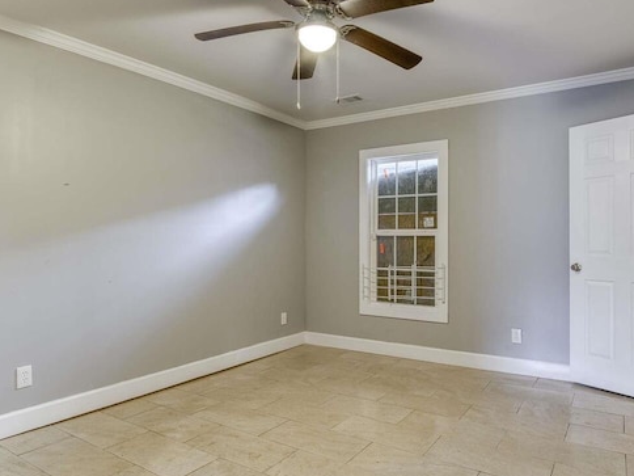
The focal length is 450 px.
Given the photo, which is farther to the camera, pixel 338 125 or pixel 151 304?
pixel 338 125

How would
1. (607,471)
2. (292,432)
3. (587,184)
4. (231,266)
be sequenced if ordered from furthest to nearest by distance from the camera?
(231,266) → (587,184) → (292,432) → (607,471)

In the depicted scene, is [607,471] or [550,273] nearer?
[607,471]

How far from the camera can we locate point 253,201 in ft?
14.2

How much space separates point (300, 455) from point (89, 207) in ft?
6.89

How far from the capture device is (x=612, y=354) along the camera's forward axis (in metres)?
3.21

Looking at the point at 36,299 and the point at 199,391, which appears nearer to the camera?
the point at 36,299

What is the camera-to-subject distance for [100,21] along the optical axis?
270cm

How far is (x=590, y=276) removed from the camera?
3338 millimetres

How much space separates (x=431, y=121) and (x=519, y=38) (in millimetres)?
1417

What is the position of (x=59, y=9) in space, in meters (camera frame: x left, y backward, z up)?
(1.44, -2.57, 1.28)

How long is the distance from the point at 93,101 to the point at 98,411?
2.09m

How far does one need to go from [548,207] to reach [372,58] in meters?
1.91

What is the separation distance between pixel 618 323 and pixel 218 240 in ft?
10.6

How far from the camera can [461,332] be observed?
4049mm

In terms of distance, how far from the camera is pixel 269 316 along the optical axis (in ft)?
14.8

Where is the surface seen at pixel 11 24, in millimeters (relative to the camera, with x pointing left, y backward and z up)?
(1781, -2676, 1245)

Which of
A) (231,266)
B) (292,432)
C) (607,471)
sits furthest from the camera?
(231,266)

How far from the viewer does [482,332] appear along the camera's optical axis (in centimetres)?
395

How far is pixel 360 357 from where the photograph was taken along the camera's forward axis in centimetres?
438

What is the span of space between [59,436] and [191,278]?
4.66 feet

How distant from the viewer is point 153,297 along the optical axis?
135 inches

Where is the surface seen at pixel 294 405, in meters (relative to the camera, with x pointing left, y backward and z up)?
(0.16, -3.11, -1.17)
